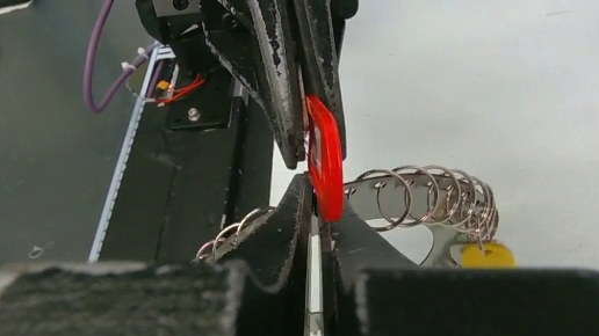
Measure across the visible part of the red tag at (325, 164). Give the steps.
Actual size ~ 2.9 cm
Edge pixels: (322, 102), (328, 220)
Size in the image = sqrt((328 - 322)**2 + (220 - 102)**2) = 118 px
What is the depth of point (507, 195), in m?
0.388
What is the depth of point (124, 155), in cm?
48.3
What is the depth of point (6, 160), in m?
0.515
